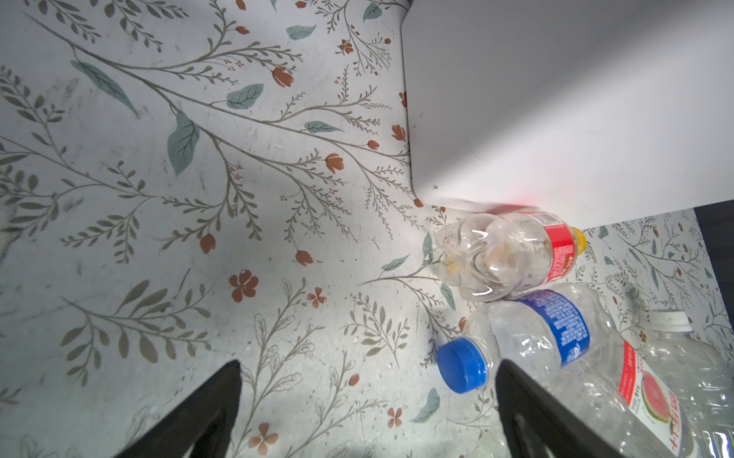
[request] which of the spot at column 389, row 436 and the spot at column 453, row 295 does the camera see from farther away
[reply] The spot at column 453, row 295
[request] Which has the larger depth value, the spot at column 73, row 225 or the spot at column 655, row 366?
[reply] The spot at column 655, row 366
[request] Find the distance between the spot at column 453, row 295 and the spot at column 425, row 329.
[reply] 1.6 in
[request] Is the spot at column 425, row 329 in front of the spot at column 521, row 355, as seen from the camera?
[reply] No
